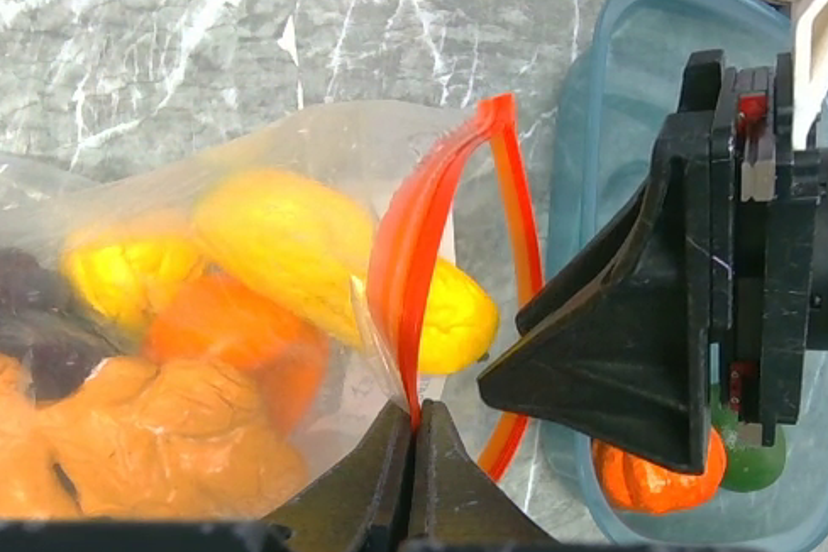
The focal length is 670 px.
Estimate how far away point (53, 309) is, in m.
0.251
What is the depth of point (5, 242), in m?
0.279
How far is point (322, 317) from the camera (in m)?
0.242
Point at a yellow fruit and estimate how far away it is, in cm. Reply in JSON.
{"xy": [129, 270], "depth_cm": 24.9}
